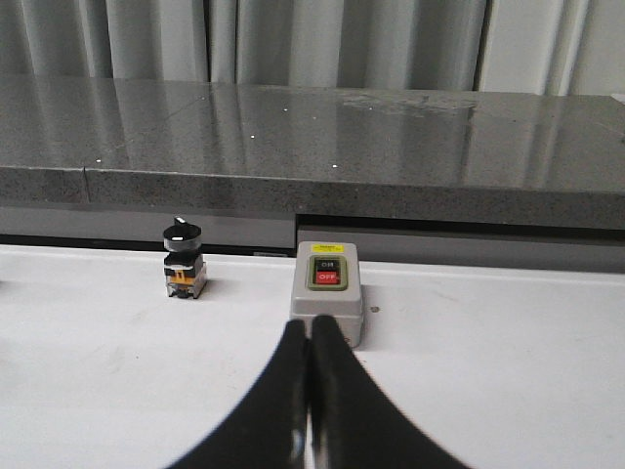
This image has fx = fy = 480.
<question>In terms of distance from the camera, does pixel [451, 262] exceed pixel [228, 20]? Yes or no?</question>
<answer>No.</answer>
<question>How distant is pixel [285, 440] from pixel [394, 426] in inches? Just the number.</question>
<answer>0.6</answer>
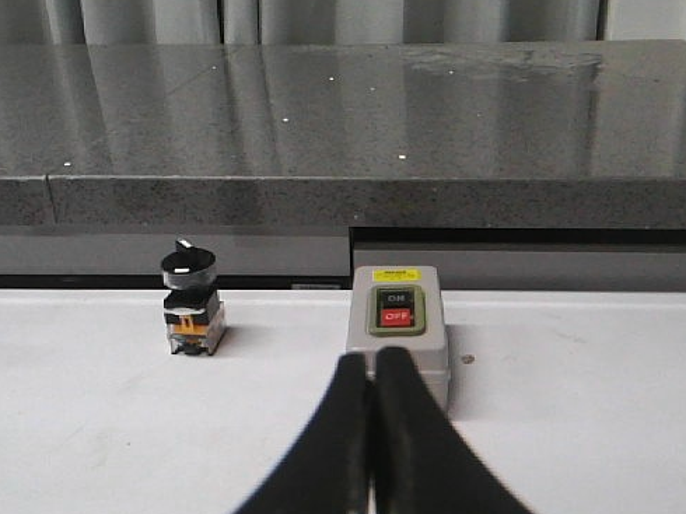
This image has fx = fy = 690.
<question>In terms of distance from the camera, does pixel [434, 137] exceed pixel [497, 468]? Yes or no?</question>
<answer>Yes.</answer>
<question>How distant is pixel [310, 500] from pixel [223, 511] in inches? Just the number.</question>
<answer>12.0</answer>
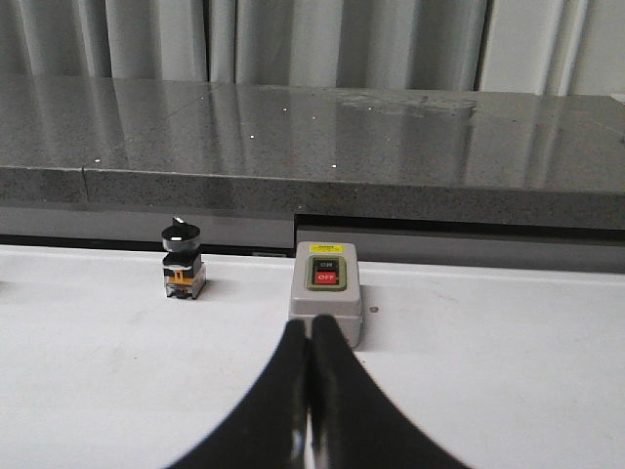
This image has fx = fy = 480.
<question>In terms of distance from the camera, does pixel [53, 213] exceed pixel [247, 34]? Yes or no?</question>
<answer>No.</answer>
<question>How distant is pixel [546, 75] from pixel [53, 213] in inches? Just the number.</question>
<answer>37.7</answer>
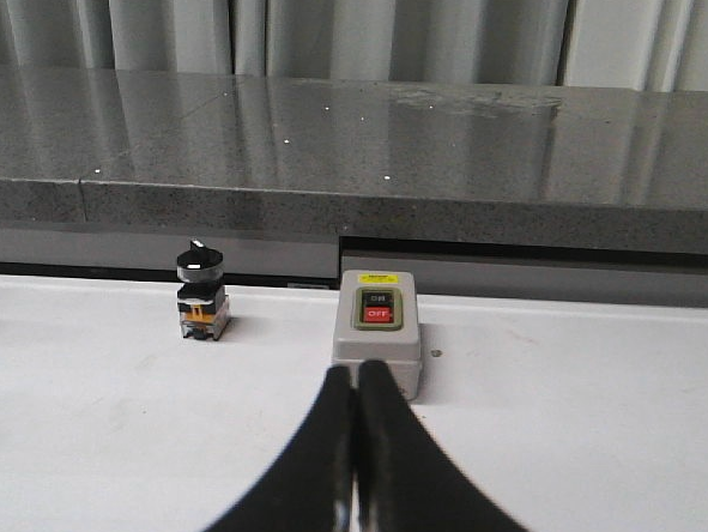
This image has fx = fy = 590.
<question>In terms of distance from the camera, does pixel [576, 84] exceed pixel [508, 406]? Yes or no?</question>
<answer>Yes.</answer>
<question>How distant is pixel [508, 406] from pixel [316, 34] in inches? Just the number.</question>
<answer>33.2</answer>
